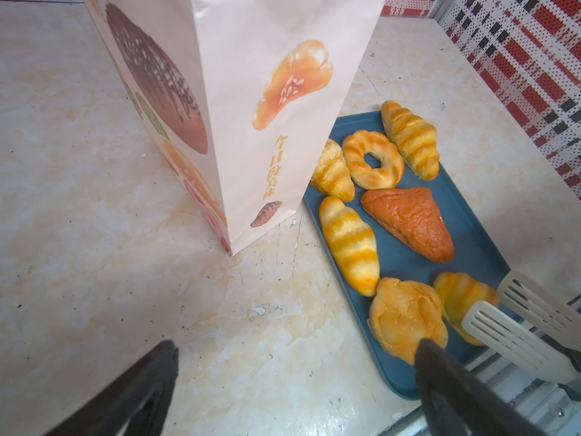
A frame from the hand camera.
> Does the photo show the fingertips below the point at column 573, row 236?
yes
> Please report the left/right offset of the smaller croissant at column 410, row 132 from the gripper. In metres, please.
right by 0.193
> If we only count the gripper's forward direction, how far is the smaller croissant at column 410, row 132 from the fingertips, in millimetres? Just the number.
354
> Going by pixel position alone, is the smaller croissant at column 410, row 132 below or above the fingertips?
above
